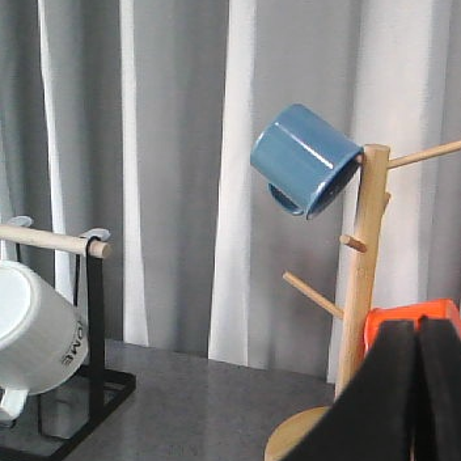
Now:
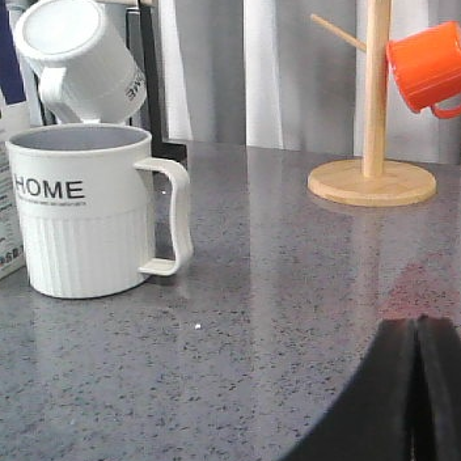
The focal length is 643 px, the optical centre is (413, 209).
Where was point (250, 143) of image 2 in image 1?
[212, 356]
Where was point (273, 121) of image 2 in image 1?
[239, 335]
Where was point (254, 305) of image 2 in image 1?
out of view
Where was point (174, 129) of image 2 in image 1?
[130, 331]
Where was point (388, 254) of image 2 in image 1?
out of view
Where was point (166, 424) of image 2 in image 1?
out of view
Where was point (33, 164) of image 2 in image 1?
out of view
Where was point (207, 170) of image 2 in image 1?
[154, 422]
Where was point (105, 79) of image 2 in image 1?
[36, 356]
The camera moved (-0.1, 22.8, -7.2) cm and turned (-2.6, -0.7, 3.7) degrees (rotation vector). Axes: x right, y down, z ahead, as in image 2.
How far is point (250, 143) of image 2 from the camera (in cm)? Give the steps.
Same point in image 1: (212, 356)
Lens distortion: small
Corrected for the turn = (212, 356) rotated by (2.6, 0.7, -3.7) degrees = (231, 337)
Disparity in y = 337 − 143 = 194 px
Pixels from centre = 337 − 209 = 128 px
Depth = (focal length × move down − pixels from centre × move ahead) ÷ disparity = (643 × 22.8 − 128 × (-7.2)) ÷ 194 = (14660.4 − (-921.6)) ÷ 194 = 15582 ÷ 194 = 80.3 cm
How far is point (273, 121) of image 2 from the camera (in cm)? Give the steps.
Same point in image 1: (239, 335)
Lens distortion: small
Corrected for the turn = (239, 335) rotated by (2.6, 0.7, -3.7) degrees = (256, 315)
Disparity in y = 315 − 121 = 194 px
Pixels from centre = 315 − 209 = 106 px
Depth = (focal length × move down − pixels from centre × move ahead) ÷ disparity = (643 × 22.8 − 106 × (-7.2)) ÷ 194 = (14660.4 − (-763.2)) ÷ 194 = 15423.6 ÷ 194 = 79.5 cm
